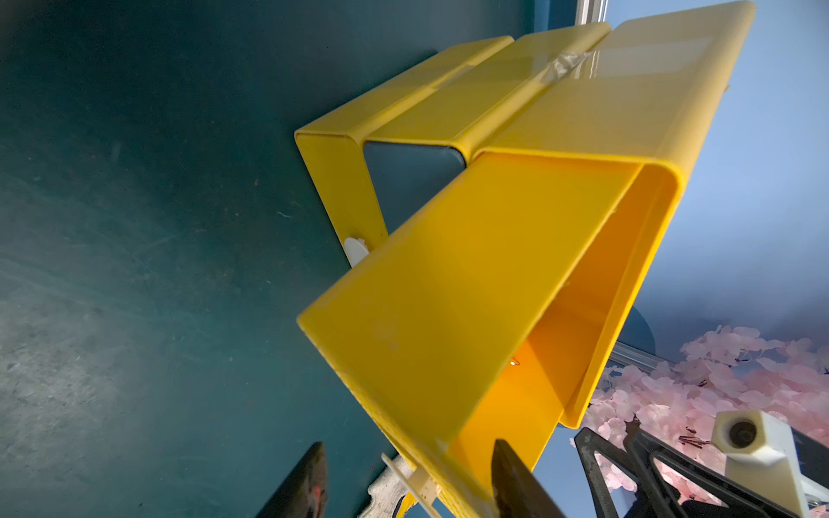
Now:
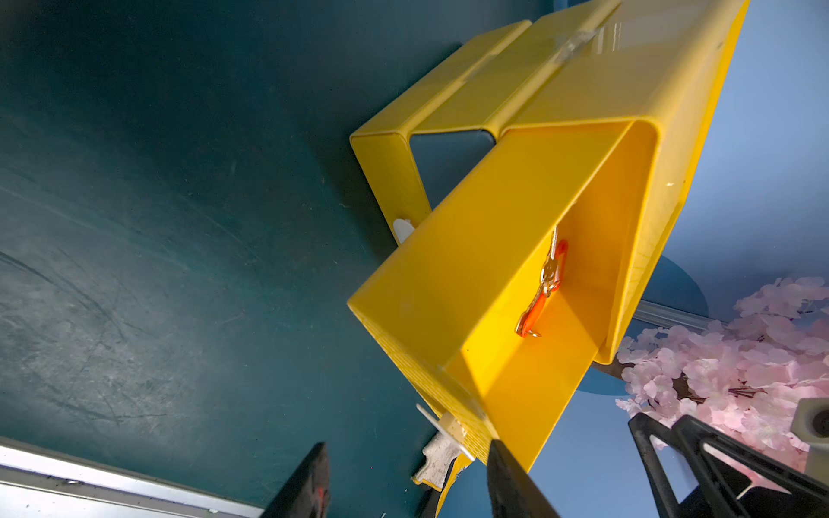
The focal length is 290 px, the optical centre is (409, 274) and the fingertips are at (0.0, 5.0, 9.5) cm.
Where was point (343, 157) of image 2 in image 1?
[285, 156]
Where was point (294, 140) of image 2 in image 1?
[215, 127]
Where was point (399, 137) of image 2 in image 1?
[350, 141]
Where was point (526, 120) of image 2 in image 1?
[505, 143]
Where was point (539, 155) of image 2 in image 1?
[526, 190]
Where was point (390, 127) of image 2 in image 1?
[342, 129]
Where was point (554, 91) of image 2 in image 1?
[539, 114]
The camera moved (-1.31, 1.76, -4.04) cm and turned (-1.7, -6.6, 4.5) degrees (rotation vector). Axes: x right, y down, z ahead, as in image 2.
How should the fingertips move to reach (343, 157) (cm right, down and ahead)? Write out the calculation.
Match in image 1: (285, 156)
Lens distortion: small
With the camera's turn undone = (285, 156) rotated by (1.7, 6.6, -4.5) degrees = (313, 160)
Disparity in x = 313 − 343 = -30 px
Pixels from centre = 313 − 409 = -96 px
Depth = (focal length × move right − pixels from centre × move ahead) ÷ disparity = (290 × (-1.31) − (-96) × (-4.04)) ÷ (-30) = (-379.9 − 387.84) ÷ (-30) = -767.74 ÷ (-30) = 25.6 cm
Right of the camera ≈ -5.9 cm
Down from the camera ≈ -9.7 cm
From the fingertips = (right, down, depth) − fingertips = (-5.9, -9.7, 25.6) − (0.0, 5.0, 9.5) = (-5.9, -14.7, 16.1) cm
Between the fingers? no
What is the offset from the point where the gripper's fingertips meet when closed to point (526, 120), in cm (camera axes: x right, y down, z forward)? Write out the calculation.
Match in image 1: (505, 143)
Lens distortion: small
With the camera's turn undone = (505, 143) rotated by (1.7, 6.6, -4.5) degrees = (534, 117)
Disparity in x = 534 − 526 = 8 px, too small to triangulate
Depth ≈ 15.7 cm
Right of the camera ≈ 6.4 cm
Down from the camera ≈ -7.8 cm
From the fingertips = (right, down, depth) − fingertips = (6.4, -7.8, 15.7) − (0.0, 5.0, 9.5) = (6.4, -12.8, 6.2) cm
Between the fingers? no
